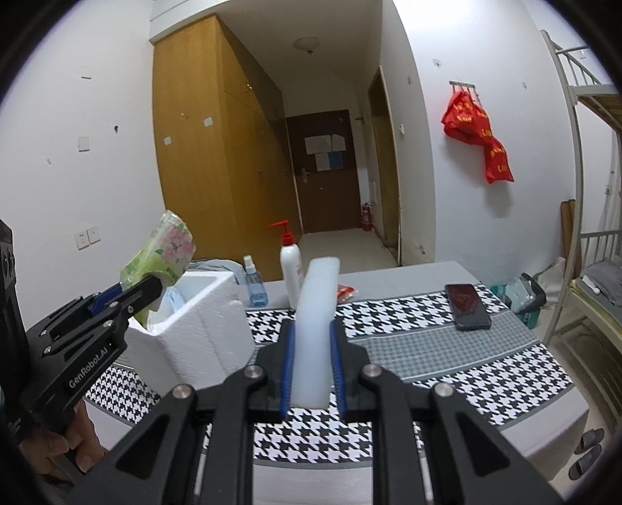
- Is the blue spray bottle near (255, 288) less than 40 cm from the camera? Return a boolean.
- false
- ok so the black phone near (467, 307) and the spot at (375, 129), which one is further away from the camera in this shot
- the spot at (375, 129)
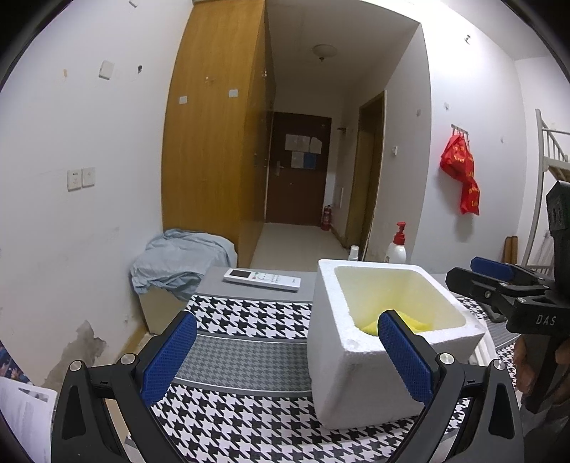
- Is the spot at (344, 192) less than 600 cm from the camera? Return a boolean.
- true
- ok so the white remote control near (262, 279) and the spot at (346, 210), which one is further away from the camera in this shot
- the spot at (346, 210)
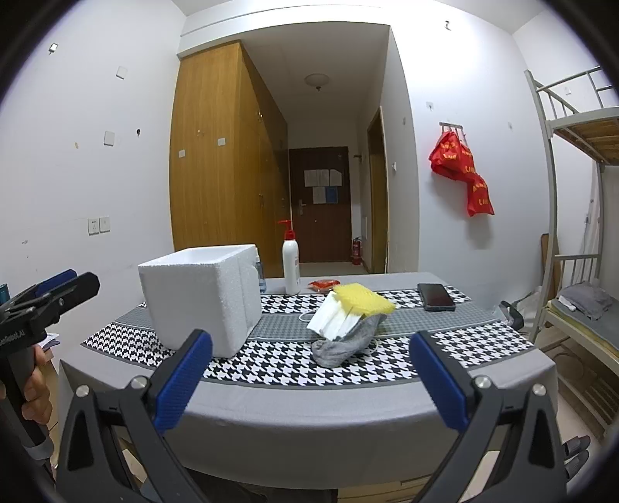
- Is the white pump bottle near (290, 266) less than 100 cm from the camera? Return a boolean.
- true
- ok so the phone near (437, 296) and the foam box near (201, 294), which one is further away from the camera in this shot
- the phone
